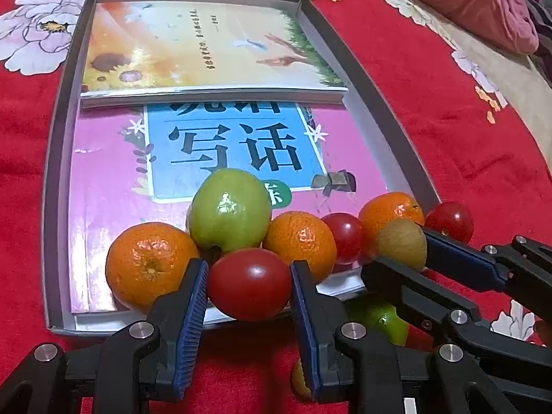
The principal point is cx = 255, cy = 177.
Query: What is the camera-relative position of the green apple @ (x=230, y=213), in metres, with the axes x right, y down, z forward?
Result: (-0.009, 0.012, 0.138)
